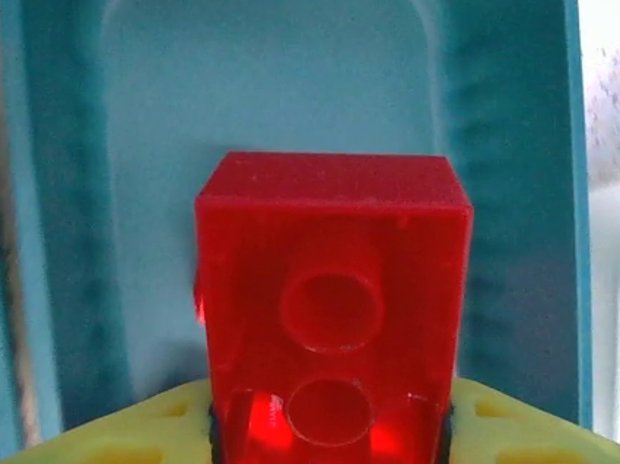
true distance the red lego @ (330, 279) to pixel (451, 91):
179mm
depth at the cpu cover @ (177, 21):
no cpu cover visible
